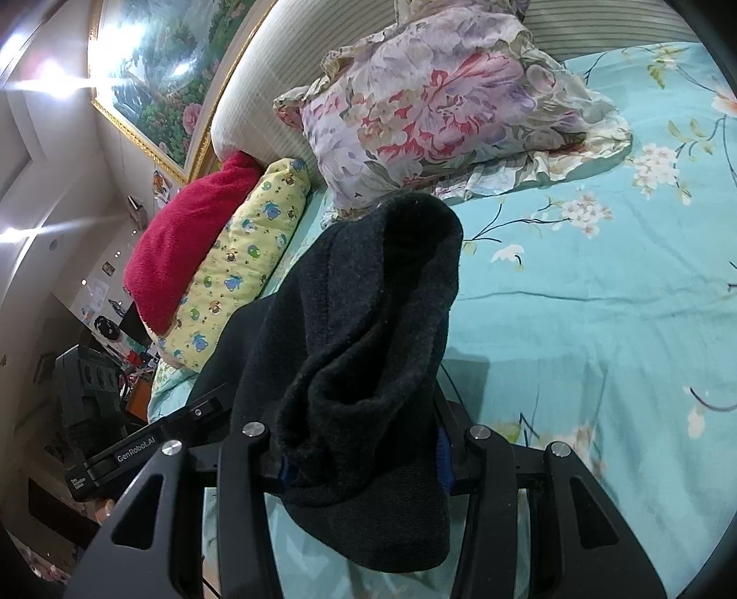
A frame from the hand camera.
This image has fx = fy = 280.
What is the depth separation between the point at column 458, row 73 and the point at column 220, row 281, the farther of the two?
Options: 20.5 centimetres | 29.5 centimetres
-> 29.5 centimetres
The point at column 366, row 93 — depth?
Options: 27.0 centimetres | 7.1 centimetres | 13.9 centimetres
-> 27.0 centimetres
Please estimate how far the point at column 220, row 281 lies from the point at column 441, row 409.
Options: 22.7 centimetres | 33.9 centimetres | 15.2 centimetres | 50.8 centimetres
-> 50.8 centimetres
